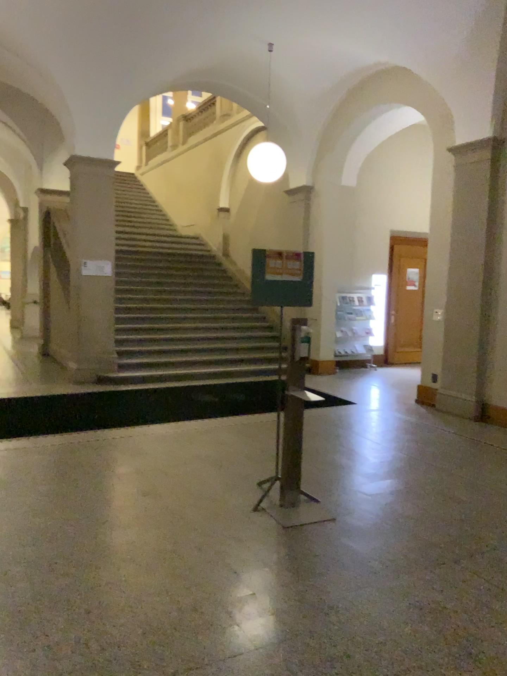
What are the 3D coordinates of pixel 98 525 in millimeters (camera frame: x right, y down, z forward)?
(-978, 1233, 3564)

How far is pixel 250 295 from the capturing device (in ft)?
13.3

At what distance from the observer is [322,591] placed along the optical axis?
2.89m

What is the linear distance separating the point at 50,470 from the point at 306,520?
2.16 m

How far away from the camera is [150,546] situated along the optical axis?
3.30 m

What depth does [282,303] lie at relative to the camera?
406cm

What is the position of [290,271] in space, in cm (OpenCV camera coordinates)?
(27, -42, 404)

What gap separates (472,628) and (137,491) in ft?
8.00

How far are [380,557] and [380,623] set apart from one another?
0.65 metres

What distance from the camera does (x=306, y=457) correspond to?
4.97 metres

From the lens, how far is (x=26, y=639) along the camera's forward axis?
8.03 feet

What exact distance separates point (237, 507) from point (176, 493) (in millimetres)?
503

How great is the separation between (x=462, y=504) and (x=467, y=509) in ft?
0.31

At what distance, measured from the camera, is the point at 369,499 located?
13.5 feet

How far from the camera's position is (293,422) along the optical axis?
3850 mm

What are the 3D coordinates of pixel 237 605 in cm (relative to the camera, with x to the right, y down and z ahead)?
(-7, 134, 276)

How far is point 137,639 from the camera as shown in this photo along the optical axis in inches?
97.1
